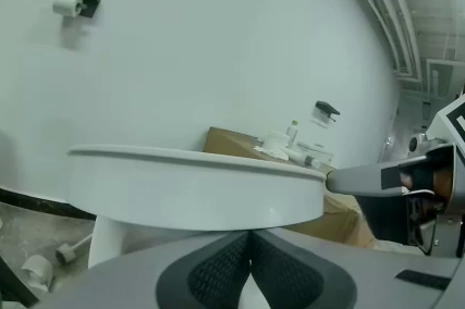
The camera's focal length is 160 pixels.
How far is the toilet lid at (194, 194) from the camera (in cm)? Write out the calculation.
True size ≈ 3.8 cm
Opposite edges: (191, 229), (198, 152)
Size in the image = √((198 - 191)² + (229 - 152)²) = 77 px
Distance from the camera = focal length × true size / size in the image = 160 × 3.8 / 77 = 7.9 cm
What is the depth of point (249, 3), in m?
0.797
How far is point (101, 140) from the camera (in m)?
0.631
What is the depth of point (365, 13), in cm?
141.2
